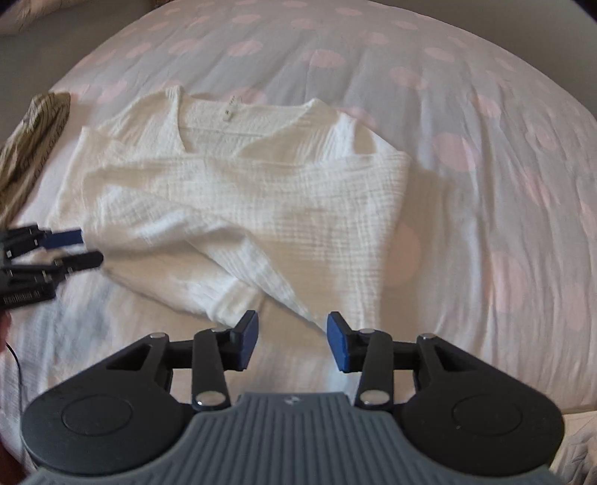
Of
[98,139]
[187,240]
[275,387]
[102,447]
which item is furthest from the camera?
[98,139]

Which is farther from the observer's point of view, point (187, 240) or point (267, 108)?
point (267, 108)

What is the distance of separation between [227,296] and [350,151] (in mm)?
199

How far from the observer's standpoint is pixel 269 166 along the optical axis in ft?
0.943

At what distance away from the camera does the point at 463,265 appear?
0.244 meters

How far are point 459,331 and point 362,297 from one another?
0.106 meters

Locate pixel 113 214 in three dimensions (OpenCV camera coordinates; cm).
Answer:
(-19.1, -3.7, 25.3)

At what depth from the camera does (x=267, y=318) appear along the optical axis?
0.231m

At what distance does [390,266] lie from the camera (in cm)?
24.6

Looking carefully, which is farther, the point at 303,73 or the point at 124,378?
the point at 303,73

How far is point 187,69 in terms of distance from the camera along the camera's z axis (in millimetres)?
397

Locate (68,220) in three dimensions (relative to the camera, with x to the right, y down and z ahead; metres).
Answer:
(-0.285, -0.036, 0.269)

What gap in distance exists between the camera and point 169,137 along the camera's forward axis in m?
0.313

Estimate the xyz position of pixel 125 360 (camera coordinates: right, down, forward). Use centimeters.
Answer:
(-5.1, 3.4, 6.9)

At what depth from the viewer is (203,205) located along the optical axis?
0.265 m

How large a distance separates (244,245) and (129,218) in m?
0.129

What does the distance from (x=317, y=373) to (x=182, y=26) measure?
0.806 metres

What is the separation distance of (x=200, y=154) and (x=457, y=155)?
324 mm

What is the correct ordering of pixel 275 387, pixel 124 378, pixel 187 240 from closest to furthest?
pixel 124 378, pixel 275 387, pixel 187 240

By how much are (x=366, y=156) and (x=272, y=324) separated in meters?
0.196

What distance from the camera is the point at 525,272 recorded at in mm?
235

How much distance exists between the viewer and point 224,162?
28.2cm

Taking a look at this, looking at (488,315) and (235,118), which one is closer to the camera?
(488,315)
